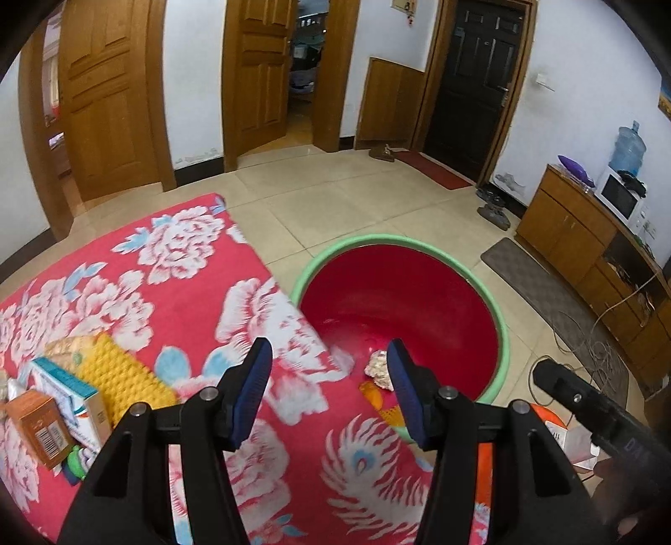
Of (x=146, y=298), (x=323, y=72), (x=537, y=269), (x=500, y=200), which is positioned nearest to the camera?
(x=146, y=298)

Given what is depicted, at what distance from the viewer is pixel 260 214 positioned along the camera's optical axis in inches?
49.40

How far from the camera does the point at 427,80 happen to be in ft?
5.957

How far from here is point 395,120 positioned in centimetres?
207.1

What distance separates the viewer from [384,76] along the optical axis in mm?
1647

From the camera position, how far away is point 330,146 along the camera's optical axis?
6.464 ft

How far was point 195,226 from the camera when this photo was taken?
280 mm

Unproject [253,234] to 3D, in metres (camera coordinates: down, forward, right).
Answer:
(-0.201, 1.141, -0.365)

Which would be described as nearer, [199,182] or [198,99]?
[198,99]

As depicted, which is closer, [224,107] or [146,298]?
[146,298]

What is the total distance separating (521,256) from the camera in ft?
4.270

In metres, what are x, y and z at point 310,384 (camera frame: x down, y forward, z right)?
(0.076, 0.172, -0.016)

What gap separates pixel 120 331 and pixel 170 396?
0.316ft

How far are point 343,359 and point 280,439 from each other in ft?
0.967

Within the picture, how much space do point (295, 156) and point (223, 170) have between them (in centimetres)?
59.7

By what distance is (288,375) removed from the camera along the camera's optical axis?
175 millimetres

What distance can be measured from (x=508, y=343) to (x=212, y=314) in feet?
0.949

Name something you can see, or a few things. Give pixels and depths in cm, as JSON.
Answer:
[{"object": "floral worktop", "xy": [139, 302], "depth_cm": 19.5}, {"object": "red bin", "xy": [502, 336], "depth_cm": 22.8}]
